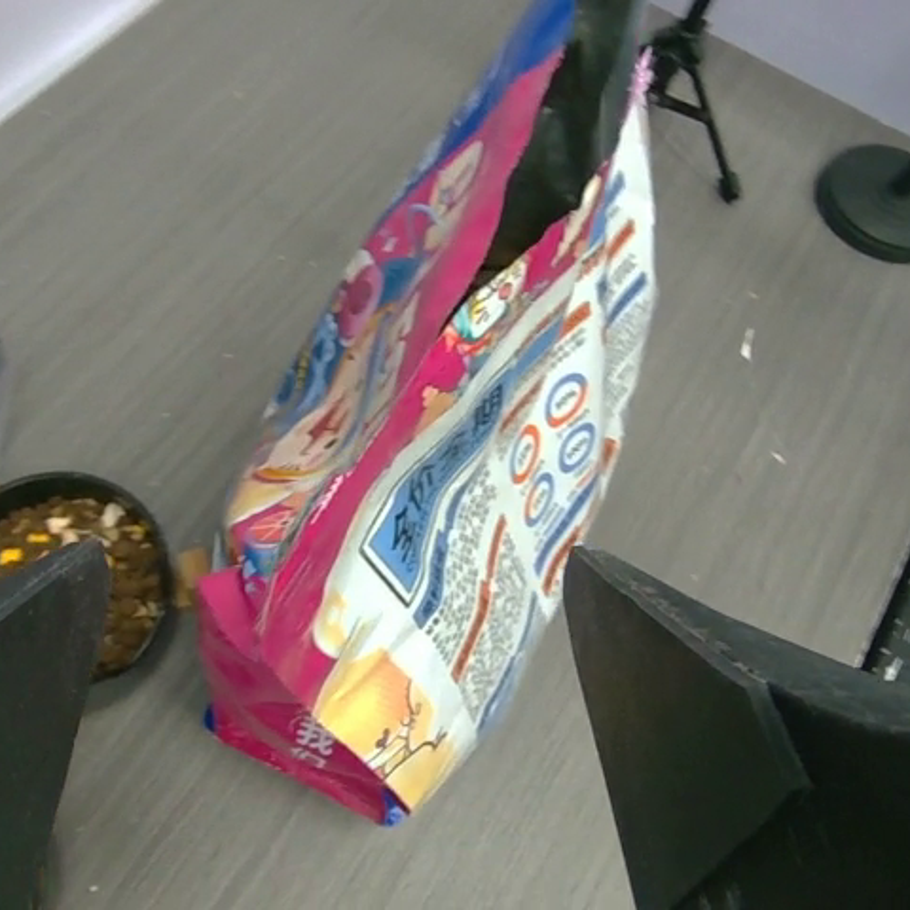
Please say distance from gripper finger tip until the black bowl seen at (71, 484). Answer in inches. 13.6 inches
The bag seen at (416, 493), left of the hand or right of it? right
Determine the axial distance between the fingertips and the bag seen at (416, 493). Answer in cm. 6.8 centimetres
